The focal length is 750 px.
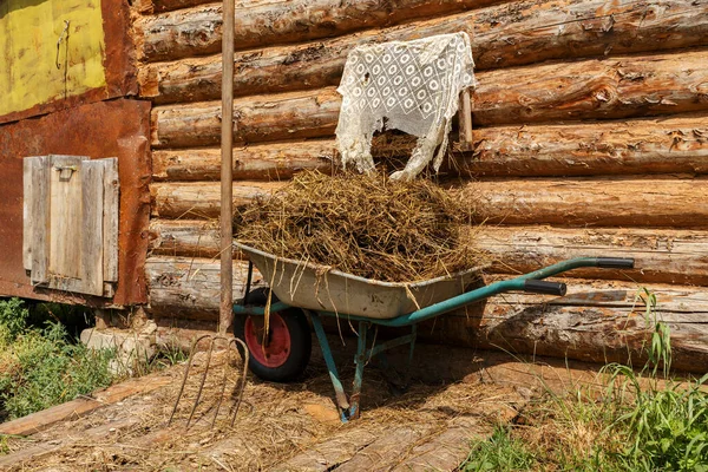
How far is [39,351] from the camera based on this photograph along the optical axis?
232 inches

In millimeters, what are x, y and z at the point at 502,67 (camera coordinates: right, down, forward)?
(827, -939, 4168)

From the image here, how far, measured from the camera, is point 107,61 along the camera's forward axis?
5.85 meters

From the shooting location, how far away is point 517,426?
3.45 m

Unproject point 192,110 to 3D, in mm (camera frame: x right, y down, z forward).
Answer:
(-1207, -942, 5594)

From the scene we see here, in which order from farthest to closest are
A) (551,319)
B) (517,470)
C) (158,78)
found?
(158,78) > (551,319) > (517,470)

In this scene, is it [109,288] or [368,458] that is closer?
[368,458]

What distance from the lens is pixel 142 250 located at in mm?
5871

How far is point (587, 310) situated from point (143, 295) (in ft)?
11.5

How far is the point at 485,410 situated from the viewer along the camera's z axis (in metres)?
3.63

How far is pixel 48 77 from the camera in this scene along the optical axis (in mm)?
6332

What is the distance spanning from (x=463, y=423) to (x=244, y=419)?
3.54ft

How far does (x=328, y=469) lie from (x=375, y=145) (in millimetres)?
2036

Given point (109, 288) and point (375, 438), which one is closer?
point (375, 438)

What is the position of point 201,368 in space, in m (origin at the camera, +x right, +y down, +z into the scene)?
(-0.97, 0.84, 4.75)

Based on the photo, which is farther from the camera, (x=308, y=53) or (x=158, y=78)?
(x=158, y=78)

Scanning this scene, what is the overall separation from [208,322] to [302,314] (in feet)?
5.49

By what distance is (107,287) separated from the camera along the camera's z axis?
582 centimetres

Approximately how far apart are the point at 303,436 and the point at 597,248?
1.74 m

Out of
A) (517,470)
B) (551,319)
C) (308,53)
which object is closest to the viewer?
(517,470)

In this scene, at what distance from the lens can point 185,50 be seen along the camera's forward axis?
18.5 ft

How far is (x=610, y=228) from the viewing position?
3793 millimetres

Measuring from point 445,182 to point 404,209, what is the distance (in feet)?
2.56
